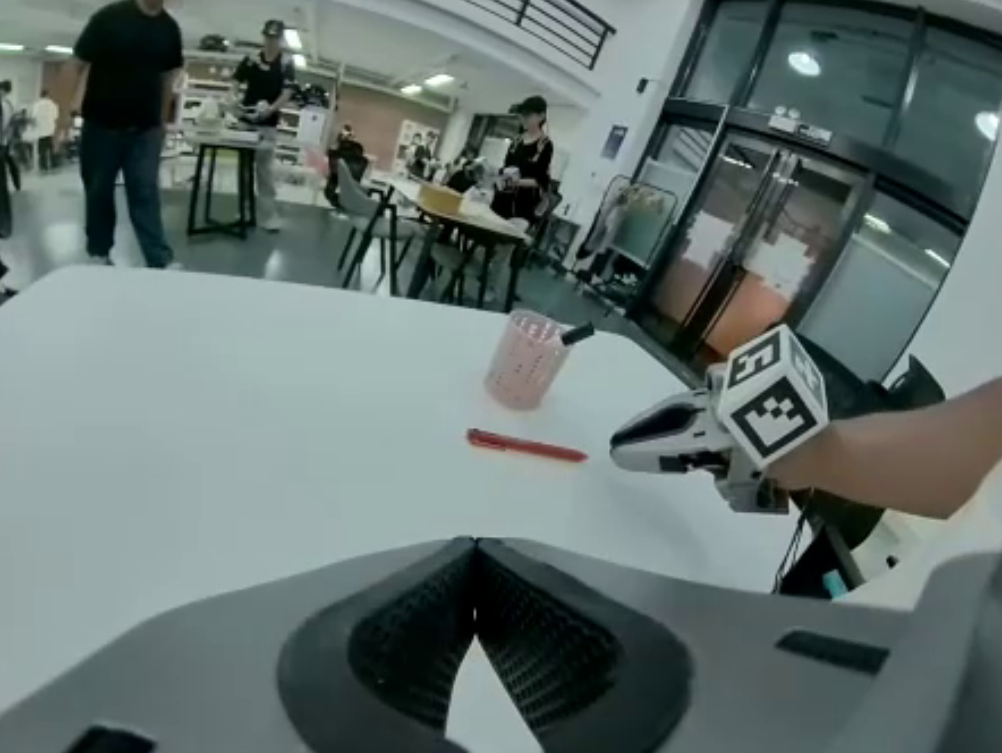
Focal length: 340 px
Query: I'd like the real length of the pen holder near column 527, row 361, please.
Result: 12.6 centimetres
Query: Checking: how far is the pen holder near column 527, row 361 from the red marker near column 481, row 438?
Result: 10.6 centimetres
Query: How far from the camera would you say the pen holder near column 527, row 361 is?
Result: 39.8 centimetres
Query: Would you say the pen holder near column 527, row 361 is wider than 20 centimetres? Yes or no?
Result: No
